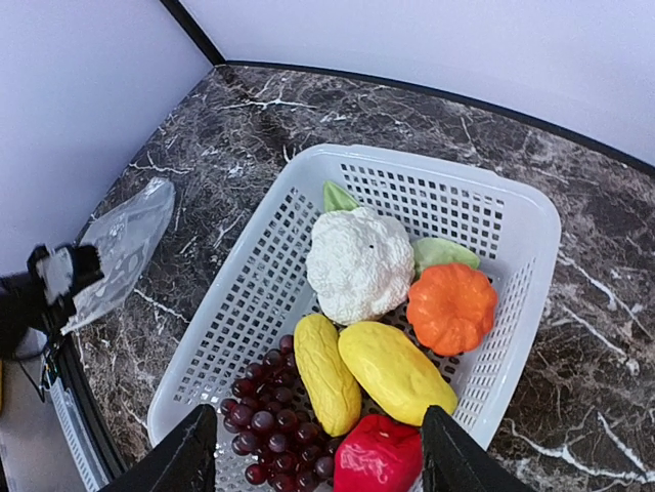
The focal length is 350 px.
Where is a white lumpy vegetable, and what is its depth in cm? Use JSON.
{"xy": [360, 258], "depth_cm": 30.4}
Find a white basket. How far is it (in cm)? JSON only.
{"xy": [496, 215], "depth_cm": 27.0}
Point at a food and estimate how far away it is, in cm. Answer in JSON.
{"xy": [383, 359], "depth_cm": 27.3}
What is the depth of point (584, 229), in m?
0.29
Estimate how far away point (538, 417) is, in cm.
24.5
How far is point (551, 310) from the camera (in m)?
0.28
